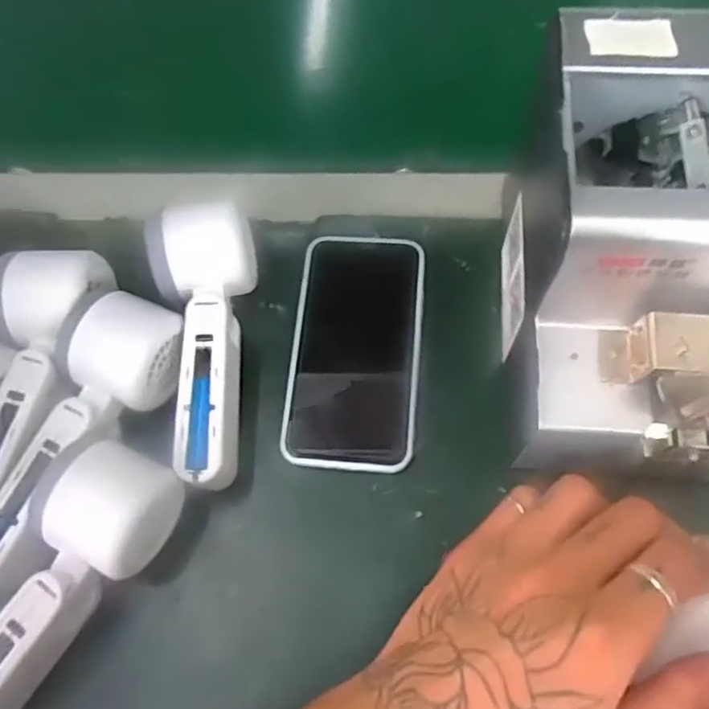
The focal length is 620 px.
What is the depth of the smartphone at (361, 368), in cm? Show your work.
Edges: (363, 238), (345, 471)
Physical size across the view ≈ 13.7 cm
Apparent size = sqrt((363 - 345)^2 + (471 - 238)^2) = 234 px
Distance from the camera = focal length * physical size / apparent size = 620 * 13.7 / 234 = 36.3 cm
